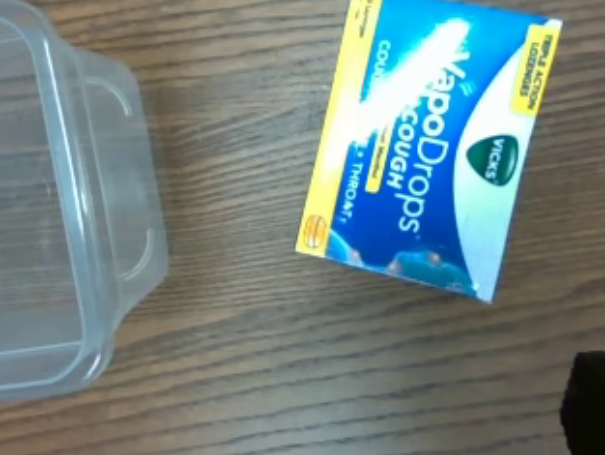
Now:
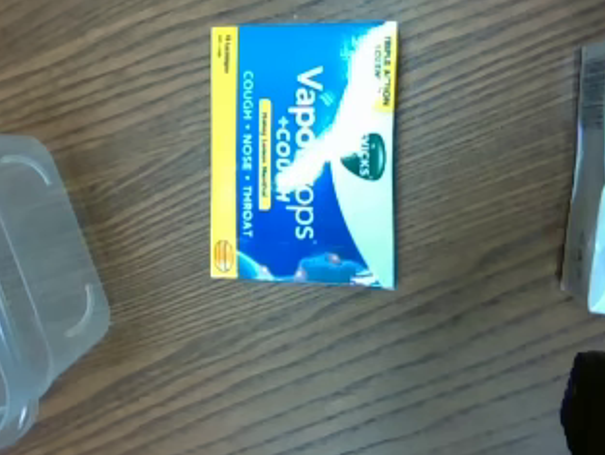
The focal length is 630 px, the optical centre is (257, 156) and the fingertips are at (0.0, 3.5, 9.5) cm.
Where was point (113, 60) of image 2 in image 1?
out of view
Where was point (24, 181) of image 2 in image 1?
[103, 106]
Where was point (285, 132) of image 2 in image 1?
[413, 114]
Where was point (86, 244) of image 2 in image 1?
[156, 187]
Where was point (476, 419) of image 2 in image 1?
[534, 449]
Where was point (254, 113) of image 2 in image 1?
[382, 87]
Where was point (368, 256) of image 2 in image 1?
[472, 263]
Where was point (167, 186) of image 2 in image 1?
[256, 144]
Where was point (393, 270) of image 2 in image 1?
[495, 282]
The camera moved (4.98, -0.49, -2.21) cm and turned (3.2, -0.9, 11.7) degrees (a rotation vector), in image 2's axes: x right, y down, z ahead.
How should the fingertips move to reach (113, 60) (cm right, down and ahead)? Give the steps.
In image 1: out of view, so can't triangulate
Estimated depth ≈ 31.6 cm
Right of the camera = (x - centre x) * depth / focal length = (113 - 257) * 31.6 / 630 = -7.2 cm
Down from the camera = (y - centre y) * depth / focal length = (60 - 156) * 31.6 / 630 = -4.8 cm
From the fingertips = (right, down, depth) - fingertips = (-7.2, -4.8, 31.6) - (0.0, 3.5, 9.5) = (-7.2, -8.3, 22.1) cm
Between the fingers? no
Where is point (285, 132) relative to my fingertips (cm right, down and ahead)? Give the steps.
In image 1: (413, 114)
Lens distortion: small
Without the rotation = (413, 114) rotated by (-3.2, 0.9, -11.7) degrees = (415, 117)
Disparity in x = 415 - 285 = 130 px
Pixels from centre = 415 - 257 = 158 px
Depth = (focal length * move right - pixels from centre * move ahead) / disparity = (630 * 4.98 - 158 * (-2.21)) / 130 = (3137.4 - (-349.18)) / 130 = 3486.58 / 130 = 26.8 cm
Right of the camera = (x - centre x) * depth / focal length = (285 - 257) * 26.8 / 630 = 1.2 cm
Down from the camera = (y - centre y) * depth / focal length = (132 - 156) * 26.8 / 630 = -1.0 cm
From the fingertips = (right, down, depth) - fingertips = (1.2, -1.0, 26.8) - (0.0, 3.5, 9.5) = (1.2, -4.5, 17.3) cm
Between the fingers? no
